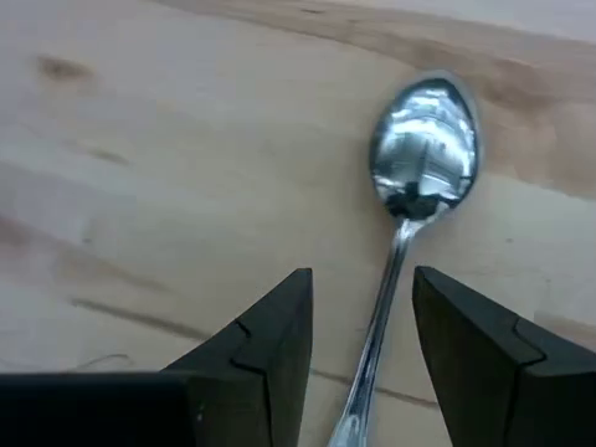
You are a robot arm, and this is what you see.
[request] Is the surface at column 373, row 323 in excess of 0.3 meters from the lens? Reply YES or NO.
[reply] NO.
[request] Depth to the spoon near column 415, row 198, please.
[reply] Roughly 0.142 meters.
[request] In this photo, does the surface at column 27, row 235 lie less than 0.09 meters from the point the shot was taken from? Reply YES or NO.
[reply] NO.
